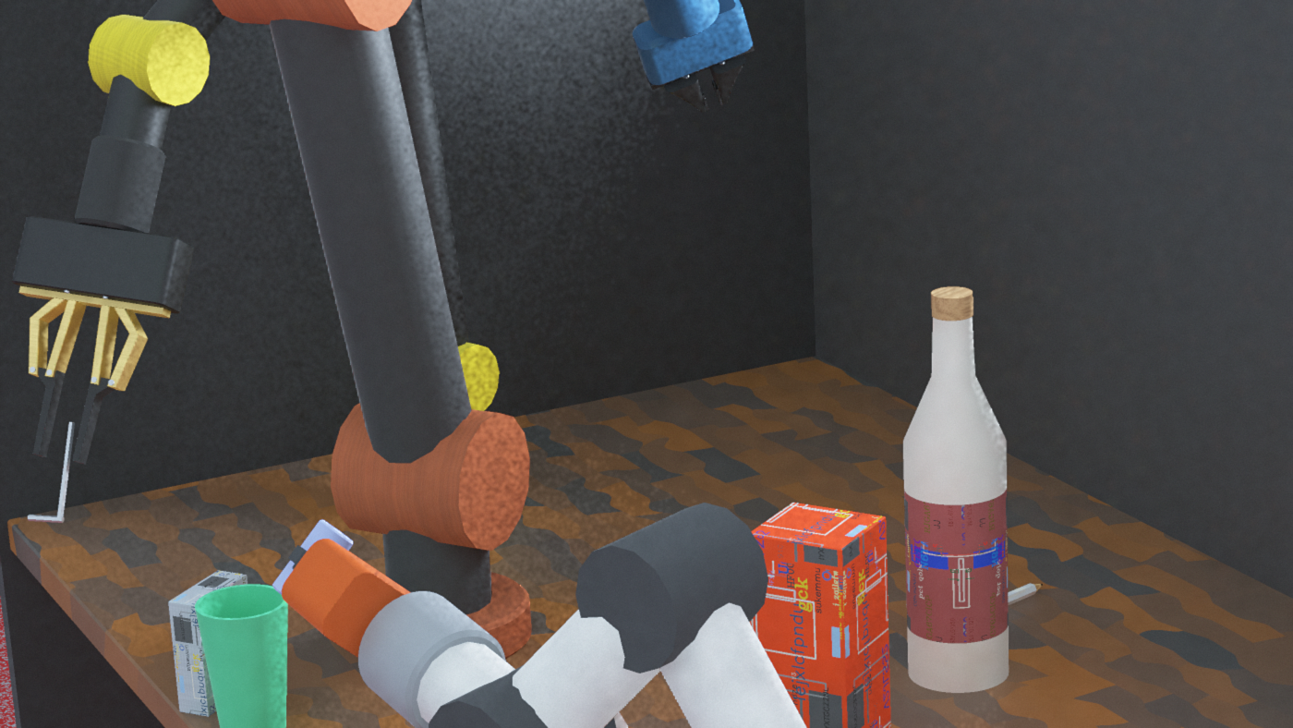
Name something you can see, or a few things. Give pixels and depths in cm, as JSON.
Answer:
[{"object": "cup", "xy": [246, 654], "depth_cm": 219.4}, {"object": "hex key", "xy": [63, 486], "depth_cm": 233.5}]

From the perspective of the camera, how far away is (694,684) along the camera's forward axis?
170.8cm

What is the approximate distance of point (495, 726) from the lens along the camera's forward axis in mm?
1717

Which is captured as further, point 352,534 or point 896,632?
point 352,534

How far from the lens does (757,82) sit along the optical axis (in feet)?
9.644

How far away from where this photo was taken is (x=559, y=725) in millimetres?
1733

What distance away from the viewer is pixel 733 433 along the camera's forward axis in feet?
9.305

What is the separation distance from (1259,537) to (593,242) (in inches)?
30.34

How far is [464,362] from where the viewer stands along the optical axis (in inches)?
103.57

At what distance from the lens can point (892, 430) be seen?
111.11 inches

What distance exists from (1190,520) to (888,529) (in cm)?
25.6

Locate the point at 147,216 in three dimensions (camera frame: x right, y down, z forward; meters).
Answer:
(-0.391, -0.115, 2.360)

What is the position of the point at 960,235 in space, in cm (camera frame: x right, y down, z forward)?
(28.7, -11.8, 275.3)

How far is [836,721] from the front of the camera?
2054mm

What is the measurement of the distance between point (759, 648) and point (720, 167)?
1.272 metres

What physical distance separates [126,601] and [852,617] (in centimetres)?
73.9

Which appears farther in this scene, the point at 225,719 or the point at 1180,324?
the point at 1180,324

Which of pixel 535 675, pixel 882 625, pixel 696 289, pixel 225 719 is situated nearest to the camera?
pixel 535 675
